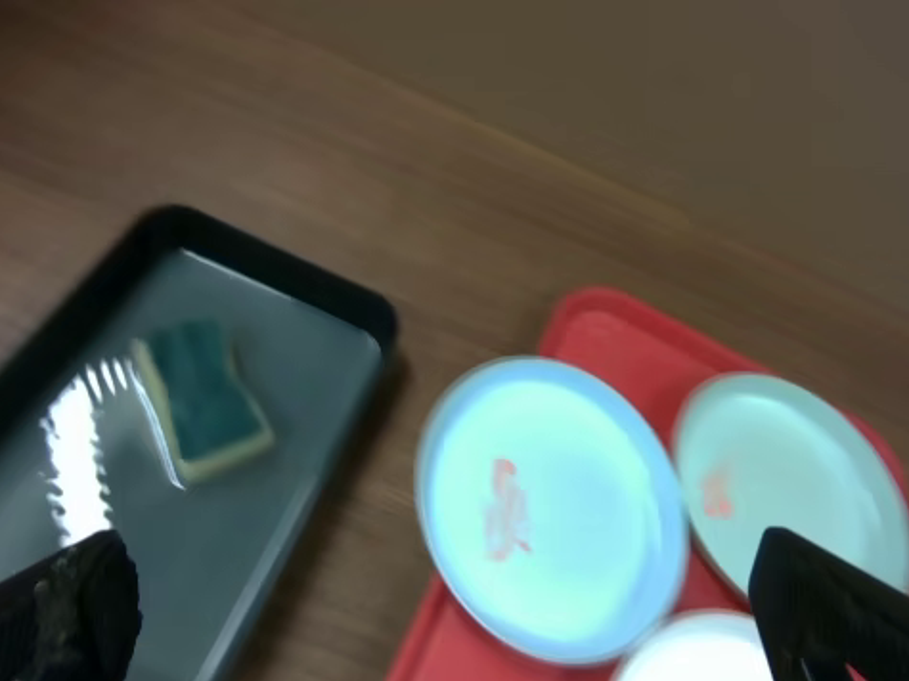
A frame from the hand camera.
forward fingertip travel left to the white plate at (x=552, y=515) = 23 centimeters
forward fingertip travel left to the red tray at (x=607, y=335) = 37 centimeters
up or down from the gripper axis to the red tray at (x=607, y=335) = Down
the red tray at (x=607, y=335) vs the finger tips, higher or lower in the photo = Higher
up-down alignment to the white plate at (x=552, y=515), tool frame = Down: 20 centimeters
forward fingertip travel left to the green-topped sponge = 22 centimeters
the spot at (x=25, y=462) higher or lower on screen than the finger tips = Higher
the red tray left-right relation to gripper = Right
